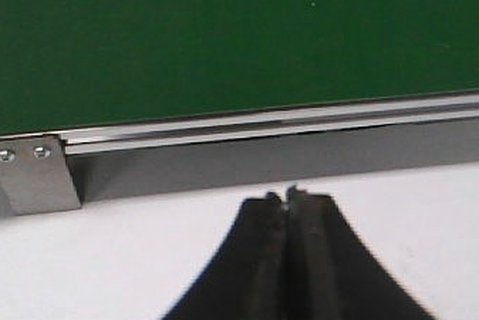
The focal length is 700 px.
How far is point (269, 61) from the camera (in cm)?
35.3
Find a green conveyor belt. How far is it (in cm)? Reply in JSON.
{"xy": [43, 24], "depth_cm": 36.1}
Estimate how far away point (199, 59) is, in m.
0.352
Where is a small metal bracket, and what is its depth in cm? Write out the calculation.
Pixel: (30, 169)
Edge pixels: (2, 183), (65, 162)
Apparent size = sqrt((65 - 2)^2 + (183 - 162)^2) = 66 px
Physical size ≈ 3.4 cm
Distance from the camera = focal length * physical size / apparent size = 700 * 3.4 / 66 = 36.1 cm
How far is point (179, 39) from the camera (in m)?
0.360
